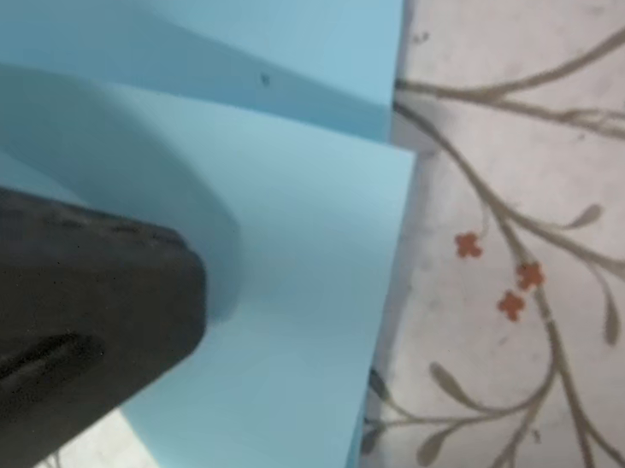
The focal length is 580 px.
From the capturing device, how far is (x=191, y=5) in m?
0.095

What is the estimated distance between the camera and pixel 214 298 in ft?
0.317

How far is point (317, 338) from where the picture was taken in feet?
0.300

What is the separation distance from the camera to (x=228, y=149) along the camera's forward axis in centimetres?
9.2

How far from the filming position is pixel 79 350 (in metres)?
0.076

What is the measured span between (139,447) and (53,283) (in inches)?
2.21

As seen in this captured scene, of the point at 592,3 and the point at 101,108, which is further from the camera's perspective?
the point at 101,108

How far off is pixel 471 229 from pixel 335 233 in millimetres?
20

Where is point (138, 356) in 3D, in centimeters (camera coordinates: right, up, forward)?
(-2.4, -1.6, 7.9)

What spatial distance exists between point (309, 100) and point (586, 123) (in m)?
0.040

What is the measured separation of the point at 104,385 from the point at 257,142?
4.0 centimetres

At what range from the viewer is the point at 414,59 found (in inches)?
3.39

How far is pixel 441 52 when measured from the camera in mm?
85

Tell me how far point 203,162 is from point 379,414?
48mm

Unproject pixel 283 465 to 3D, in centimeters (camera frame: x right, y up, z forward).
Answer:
(-0.5, -3.7, 9.6)

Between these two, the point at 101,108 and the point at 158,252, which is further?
the point at 101,108

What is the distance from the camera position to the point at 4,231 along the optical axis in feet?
0.213

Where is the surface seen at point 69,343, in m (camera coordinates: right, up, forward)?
(-0.032, -0.014, 0.077)

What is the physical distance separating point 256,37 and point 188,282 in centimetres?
3.7

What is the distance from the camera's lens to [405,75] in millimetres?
87

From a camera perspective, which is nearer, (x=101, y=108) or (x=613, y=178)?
(x=613, y=178)
